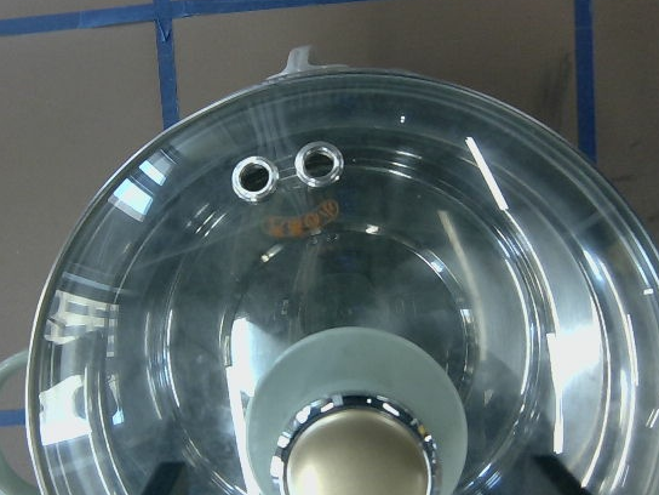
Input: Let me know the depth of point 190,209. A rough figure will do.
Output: About 22 centimeters from the camera.
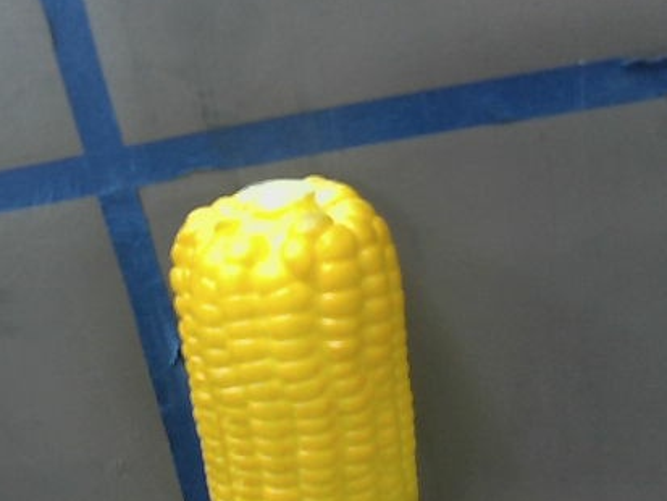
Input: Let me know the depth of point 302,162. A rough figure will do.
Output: About 18 centimeters from the camera.
